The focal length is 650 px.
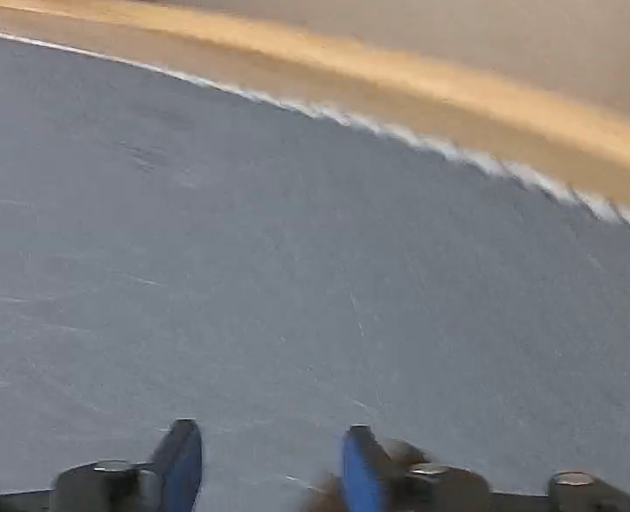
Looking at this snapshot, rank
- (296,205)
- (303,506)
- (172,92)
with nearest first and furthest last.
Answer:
(303,506) → (296,205) → (172,92)

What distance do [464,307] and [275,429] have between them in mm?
136

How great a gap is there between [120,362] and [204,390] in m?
0.053

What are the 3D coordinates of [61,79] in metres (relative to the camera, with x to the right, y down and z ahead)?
(-0.282, -0.201, 0.681)

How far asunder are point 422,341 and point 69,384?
19.1 centimetres

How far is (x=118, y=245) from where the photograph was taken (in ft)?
1.390

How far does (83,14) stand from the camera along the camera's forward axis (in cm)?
75.5

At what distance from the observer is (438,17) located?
0.918 metres

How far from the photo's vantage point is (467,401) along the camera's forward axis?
315 millimetres

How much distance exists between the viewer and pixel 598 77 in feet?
2.708

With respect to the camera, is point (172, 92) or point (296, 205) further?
point (172, 92)

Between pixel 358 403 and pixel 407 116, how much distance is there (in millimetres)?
298

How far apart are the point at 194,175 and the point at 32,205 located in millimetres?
129

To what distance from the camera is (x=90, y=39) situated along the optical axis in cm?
74.1

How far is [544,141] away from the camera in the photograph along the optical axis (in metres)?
0.479

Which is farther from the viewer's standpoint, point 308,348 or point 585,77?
point 585,77

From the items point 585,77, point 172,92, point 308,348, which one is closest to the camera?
point 308,348

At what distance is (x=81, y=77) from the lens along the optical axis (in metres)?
0.685

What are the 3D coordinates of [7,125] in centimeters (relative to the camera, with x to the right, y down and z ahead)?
(-30.6, -13.4, 59.7)

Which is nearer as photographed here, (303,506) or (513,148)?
(303,506)

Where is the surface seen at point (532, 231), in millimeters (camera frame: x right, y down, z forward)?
(148, -18, 431)

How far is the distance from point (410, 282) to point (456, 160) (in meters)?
0.160

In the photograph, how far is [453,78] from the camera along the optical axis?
0.558 m
